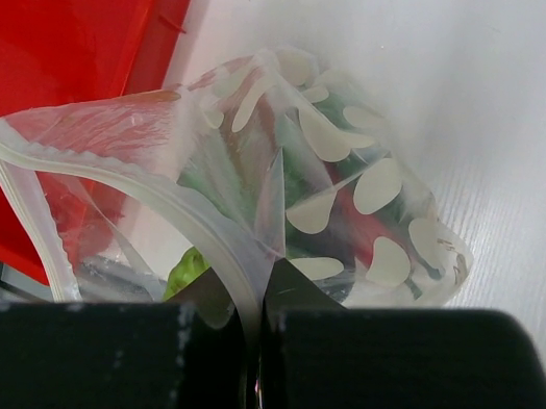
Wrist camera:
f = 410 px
**depth from camera for point (174, 341)
A rough figure will do. Say it as you would aloud.**
Thirty-four millimetres

**Depth estimate for point (428, 72), please. A rough figure will do. Say it as you would aloud.**
Two hundred ninety-one millimetres

**What's the distance to the bag located at (375, 193) from the camera position? A rough figure will do. Say it as you would aloud.**
Two hundred seventy millimetres

**What's the depth to point (477, 365)? A rough figure will do. Say it as you would aloud.**
Thirty-two millimetres

**I need to know if point (528, 251) is closer than 400 millimetres to the camera. Answer yes or no.**
Yes

**Give the depth of point (418, 133) relative to the camera. A rough figure will do. Say it as you would aloud.**
Two hundred ninety-four millimetres

